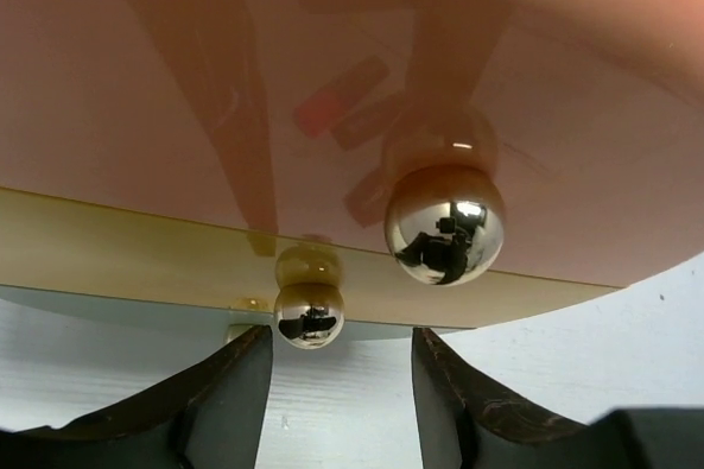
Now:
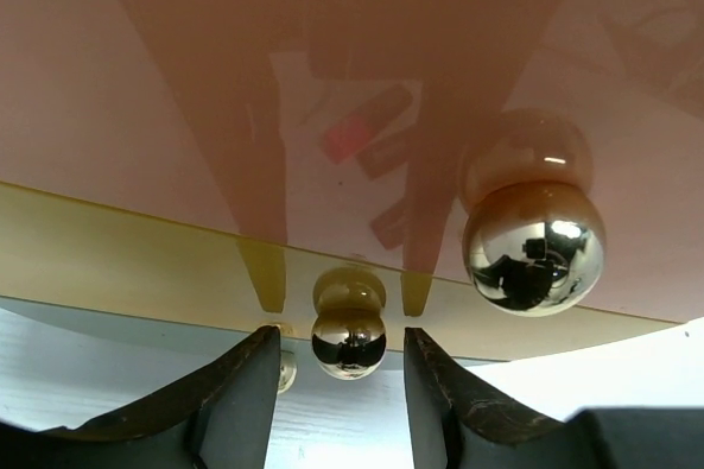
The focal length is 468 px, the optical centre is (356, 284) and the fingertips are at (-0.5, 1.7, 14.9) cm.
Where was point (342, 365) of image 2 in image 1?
[304, 335]
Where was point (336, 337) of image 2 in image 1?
[297, 310]
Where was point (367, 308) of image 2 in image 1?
[325, 282]
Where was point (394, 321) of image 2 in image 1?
[352, 294]
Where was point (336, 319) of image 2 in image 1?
[297, 294]
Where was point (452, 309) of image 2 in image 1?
[402, 281]
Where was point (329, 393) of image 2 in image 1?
[308, 364]
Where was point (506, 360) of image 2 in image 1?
[472, 327]
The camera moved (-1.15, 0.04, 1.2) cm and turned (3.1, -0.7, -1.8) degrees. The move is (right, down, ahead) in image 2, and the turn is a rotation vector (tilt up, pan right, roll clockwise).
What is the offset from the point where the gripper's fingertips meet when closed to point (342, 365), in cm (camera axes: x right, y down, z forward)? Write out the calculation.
Match in image 1: (304, 335)
Lens distortion: small
Corrected for the turn = (304, 335) rotated by (-3.1, 0.7, 1.8) degrees = (307, 359)
Parallax in x = 307 - 342 = -35 px
Pixels from centre = 307 - 356 = -49 px
Depth = (focal length · move right - pixels from centre · move ahead) / parallax = (468 · (-1.15) - (-49) · 1.2) / (-35) = (-538.2 - (-58.8)) / (-35) = -479.4 / (-35) = 13.7 cm
Right of the camera = (x - centre x) · depth / focal length = (342 - 356) · 13.7 / 468 = -0.4 cm
Down from the camera = (y - centre y) · depth / focal length = (365 - 284) · 13.7 / 468 = 2.4 cm
From the fingertips = (right, down, depth) - fingertips = (-0.4, 2.4, 13.7) - (-0.5, 1.7, 14.9) = (0.1, 0.7, -1.2) cm
Would closing now pinch that exact spot? yes
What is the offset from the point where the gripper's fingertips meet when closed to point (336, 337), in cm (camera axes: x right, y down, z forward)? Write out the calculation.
Match in image 1: (297, 310)
Lens distortion: small
Corrected for the turn = (297, 310) rotated by (-3.1, 0.7, 1.8) degrees = (301, 334)
Parallax in x = 301 - 336 = -35 px
Pixels from centre = 301 - 356 = -55 px
Depth = (focal length · move right - pixels from centre · move ahead) / parallax = (468 · (-1.15) - (-55) · 1.2) / (-35) = (-538.2 - (-66)) / (-35) = -472.2 / (-35) = 13.5 cm
Right of the camera = (x - centre x) · depth / focal length = (336 - 356) · 13.5 / 468 = -0.6 cm
Down from the camera = (y - centre y) · depth / focal length = (337 - 284) · 13.5 / 468 = 1.5 cm
From the fingertips = (right, down, depth) - fingertips = (-0.6, 1.5, 13.5) - (-0.5, 1.7, 14.9) = (-0.1, -0.2, -1.4) cm
Would closing now pinch that exact spot? maybe
